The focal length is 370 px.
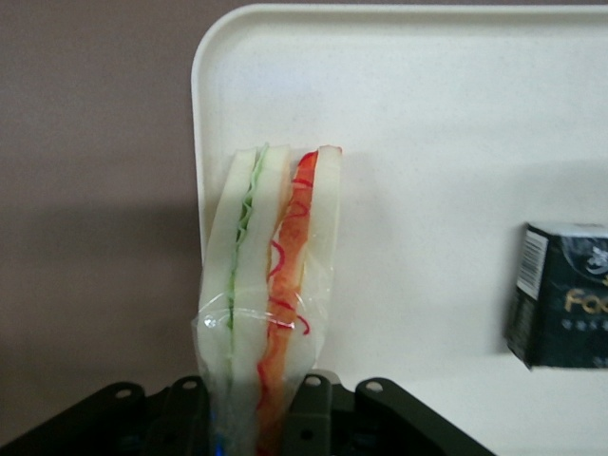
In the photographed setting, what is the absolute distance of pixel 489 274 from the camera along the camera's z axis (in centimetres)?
21.1

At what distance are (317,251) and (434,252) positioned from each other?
0.103 metres

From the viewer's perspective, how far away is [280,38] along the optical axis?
184mm

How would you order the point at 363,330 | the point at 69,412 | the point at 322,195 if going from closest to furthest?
1. the point at 69,412
2. the point at 322,195
3. the point at 363,330

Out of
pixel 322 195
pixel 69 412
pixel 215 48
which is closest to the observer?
pixel 69 412

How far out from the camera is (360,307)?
216 millimetres

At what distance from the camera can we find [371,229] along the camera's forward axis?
205 millimetres

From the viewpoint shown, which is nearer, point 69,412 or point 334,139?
point 69,412

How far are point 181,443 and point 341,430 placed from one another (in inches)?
1.74

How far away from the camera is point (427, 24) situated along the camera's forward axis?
183mm

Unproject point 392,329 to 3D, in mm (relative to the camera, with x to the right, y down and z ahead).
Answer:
(51, 57, 219)

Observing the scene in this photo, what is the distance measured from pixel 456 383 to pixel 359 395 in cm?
14.4

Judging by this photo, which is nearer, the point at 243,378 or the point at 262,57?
the point at 243,378

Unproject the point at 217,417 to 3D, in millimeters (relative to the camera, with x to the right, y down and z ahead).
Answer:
(-28, 57, 113)

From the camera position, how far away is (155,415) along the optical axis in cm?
10.4

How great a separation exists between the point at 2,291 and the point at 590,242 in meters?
0.318

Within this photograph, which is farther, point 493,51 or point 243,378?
point 493,51

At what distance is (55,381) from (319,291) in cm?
20.3

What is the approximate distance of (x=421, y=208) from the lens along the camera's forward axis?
203 mm

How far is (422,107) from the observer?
0.191m

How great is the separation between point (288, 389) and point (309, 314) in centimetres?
2.4

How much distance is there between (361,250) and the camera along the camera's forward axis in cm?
20.8

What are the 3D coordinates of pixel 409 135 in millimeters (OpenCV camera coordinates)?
(54, -52, 194)
